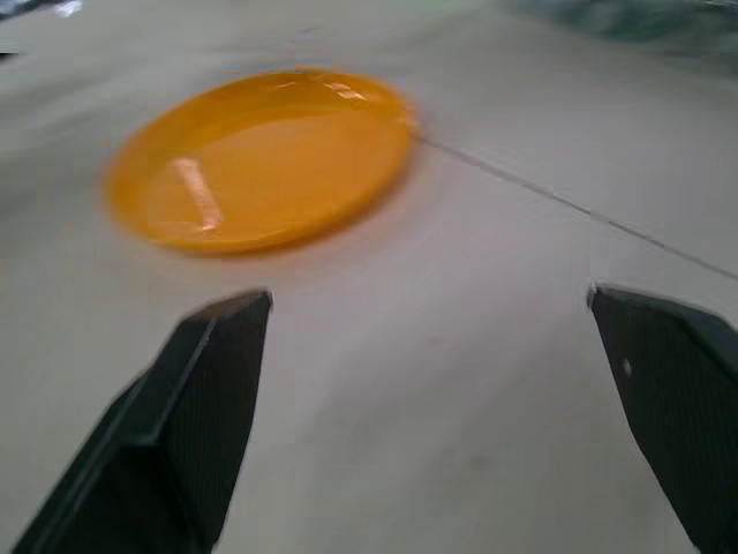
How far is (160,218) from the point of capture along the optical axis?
26.4cm

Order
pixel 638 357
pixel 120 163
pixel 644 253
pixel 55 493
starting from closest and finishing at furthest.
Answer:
pixel 55 493 < pixel 638 357 < pixel 644 253 < pixel 120 163

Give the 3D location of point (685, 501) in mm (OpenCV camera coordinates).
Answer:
(51, 35, 70)

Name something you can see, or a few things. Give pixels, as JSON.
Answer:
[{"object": "plate", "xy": [258, 156]}]

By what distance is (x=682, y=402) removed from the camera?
0.071 metres

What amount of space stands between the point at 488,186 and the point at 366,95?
12.0cm

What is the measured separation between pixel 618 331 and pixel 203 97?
1.122ft

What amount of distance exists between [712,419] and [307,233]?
198mm

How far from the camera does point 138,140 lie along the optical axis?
322 millimetres

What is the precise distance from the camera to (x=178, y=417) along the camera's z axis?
0.197 ft

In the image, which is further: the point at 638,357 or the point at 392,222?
the point at 392,222

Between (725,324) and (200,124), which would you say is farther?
(200,124)

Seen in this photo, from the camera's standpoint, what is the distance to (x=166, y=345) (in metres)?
0.070

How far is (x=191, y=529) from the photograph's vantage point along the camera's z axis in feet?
0.210

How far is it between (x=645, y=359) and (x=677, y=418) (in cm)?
1.2

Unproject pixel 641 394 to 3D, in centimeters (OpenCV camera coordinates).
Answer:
(5.1, 2.1, 8.1)

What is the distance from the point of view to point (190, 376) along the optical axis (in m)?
0.064

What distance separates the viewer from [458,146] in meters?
0.295
